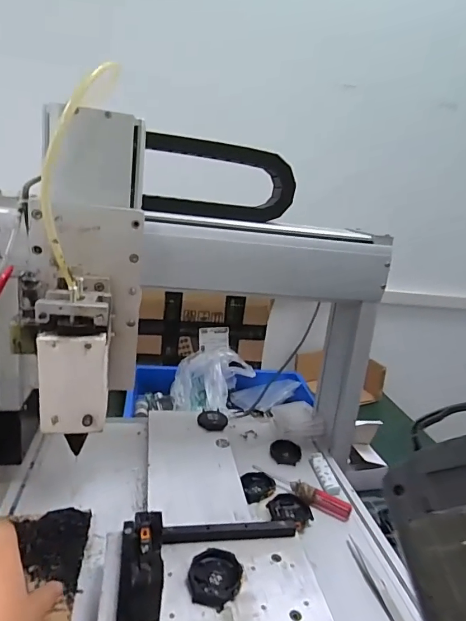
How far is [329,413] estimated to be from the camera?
68.1 centimetres

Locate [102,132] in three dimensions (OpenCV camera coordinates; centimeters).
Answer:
(-12.5, -17.2, 40.6)

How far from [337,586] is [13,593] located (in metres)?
0.323

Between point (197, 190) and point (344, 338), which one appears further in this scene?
point (197, 190)

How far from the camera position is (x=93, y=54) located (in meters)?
1.443

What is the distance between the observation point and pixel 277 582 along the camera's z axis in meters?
0.402

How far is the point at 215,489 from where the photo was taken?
537 millimetres

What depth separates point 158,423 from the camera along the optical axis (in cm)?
65.4

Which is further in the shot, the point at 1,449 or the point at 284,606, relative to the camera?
the point at 1,449

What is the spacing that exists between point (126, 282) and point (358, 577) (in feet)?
1.328

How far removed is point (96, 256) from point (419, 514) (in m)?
0.353

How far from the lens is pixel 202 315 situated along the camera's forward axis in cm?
102.4

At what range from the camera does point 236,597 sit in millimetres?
382

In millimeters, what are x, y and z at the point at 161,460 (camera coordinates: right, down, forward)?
(-95, 200, 571)

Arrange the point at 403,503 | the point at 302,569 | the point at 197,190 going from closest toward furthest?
the point at 403,503 < the point at 302,569 < the point at 197,190

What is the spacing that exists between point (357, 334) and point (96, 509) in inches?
16.33

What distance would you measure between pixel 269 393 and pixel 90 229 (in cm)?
71.3

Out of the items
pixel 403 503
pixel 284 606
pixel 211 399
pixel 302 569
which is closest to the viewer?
pixel 403 503

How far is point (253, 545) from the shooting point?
438 mm

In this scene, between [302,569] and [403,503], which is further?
[302,569]

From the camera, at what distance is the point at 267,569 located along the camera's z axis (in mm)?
415

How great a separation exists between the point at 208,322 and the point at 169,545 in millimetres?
644

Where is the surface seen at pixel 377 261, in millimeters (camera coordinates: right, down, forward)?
(199, -68, 583)
